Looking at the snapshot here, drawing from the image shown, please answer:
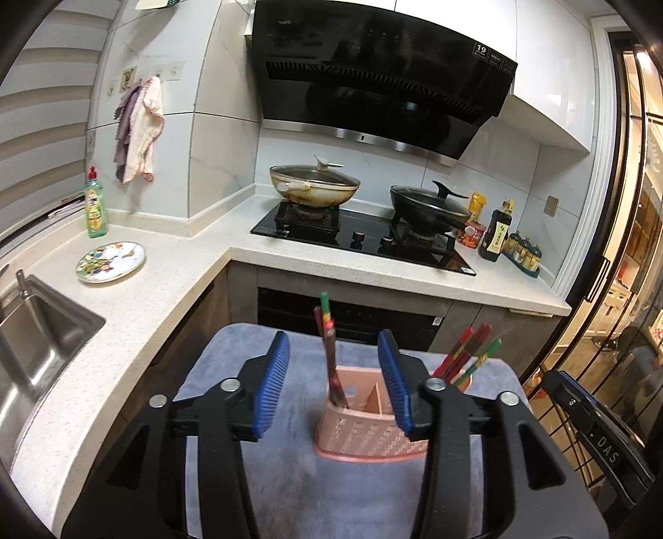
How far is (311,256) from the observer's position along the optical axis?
2.262ft

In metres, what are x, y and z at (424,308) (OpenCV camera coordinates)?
(0.280, 0.119, 0.737)

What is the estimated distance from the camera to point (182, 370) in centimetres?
47.6

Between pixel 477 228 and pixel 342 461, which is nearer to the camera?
pixel 342 461

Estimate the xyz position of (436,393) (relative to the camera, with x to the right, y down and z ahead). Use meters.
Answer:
(0.033, 0.040, 0.070)

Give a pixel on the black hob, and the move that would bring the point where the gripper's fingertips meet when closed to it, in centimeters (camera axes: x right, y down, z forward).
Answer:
(365,241), offset (11.1, -12.9, 72.2)

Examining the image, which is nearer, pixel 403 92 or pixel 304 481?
pixel 304 481

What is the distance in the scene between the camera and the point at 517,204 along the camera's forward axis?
1113 millimetres

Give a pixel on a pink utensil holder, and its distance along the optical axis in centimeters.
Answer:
(365,431), 24.4 centimeters

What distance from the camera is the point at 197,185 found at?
0.638 meters

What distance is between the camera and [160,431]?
5.1 centimetres

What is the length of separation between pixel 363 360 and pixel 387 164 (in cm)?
92.3

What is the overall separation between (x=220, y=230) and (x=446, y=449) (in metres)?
0.800

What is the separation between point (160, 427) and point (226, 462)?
0.087 feet

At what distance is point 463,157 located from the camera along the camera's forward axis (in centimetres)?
103.8

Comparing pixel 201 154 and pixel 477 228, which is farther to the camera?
pixel 477 228

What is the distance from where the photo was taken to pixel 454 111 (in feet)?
2.535

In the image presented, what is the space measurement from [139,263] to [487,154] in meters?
1.457

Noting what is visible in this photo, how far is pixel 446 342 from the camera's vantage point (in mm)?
810
